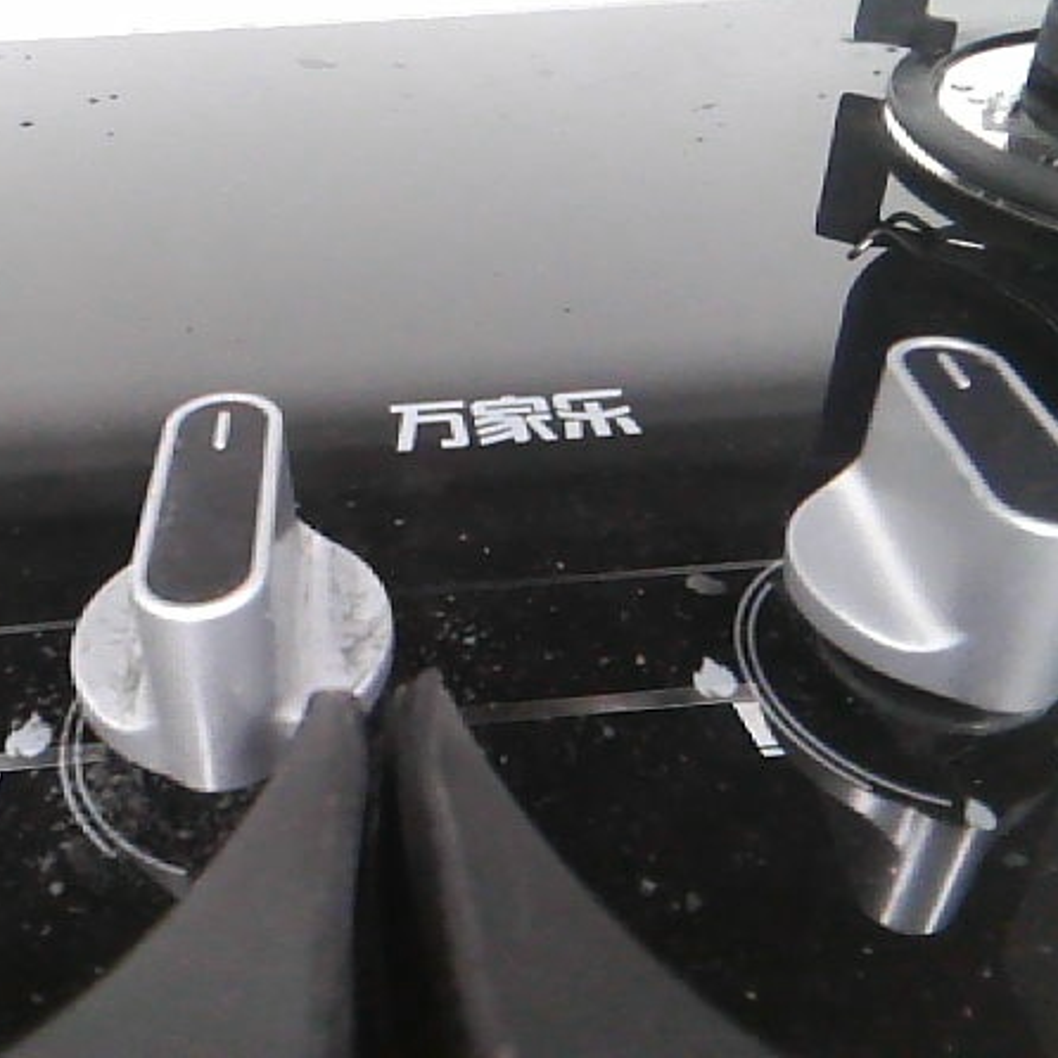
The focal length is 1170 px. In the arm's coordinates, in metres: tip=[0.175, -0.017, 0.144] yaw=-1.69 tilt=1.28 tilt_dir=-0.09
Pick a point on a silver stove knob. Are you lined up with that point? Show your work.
Silver stove knob: pixel (224, 598)
Going straight down, the gripper lands at: (394, 990)
Error right in the picture ~ -0.017 m
Error up in the picture ~ 0.023 m
Picture right, in the arm's axes = (cos(yaw), sin(yaw)) = (cos(-1.69), sin(-1.69)) = (-0.119, -0.993)
Picture up, in the arm's axes = (-sin(yaw), cos(yaw)) = (0.993, -0.119)
Move = error right * picture right + error up * picture up = -0.017 * (-0.119, -0.993) + 0.023 * (0.993, -0.119) = (0.025, 0.014) m
Target = tip + move = (0.175, -0.017) + (0.025, 0.014) = (0.200, -0.003) m
Distance to move = sqrt(0.025**2 + 0.014**2) = 0.029 m
Lined up (within 0.02 m)? 0.029 >= 0.02, so no
